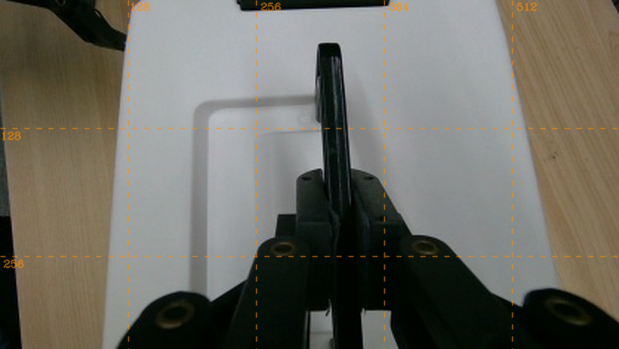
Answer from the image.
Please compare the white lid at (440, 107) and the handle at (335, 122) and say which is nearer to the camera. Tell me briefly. The handle is closer to the camera.
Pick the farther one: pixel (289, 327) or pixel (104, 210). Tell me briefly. I think pixel (104, 210).
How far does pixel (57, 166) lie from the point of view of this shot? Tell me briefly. 27.9 cm or so.
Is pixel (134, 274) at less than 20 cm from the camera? yes
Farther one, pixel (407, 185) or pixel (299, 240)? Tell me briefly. Pixel (407, 185).
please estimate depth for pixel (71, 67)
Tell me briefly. The camera is 30.0 cm from pixel (71, 67).
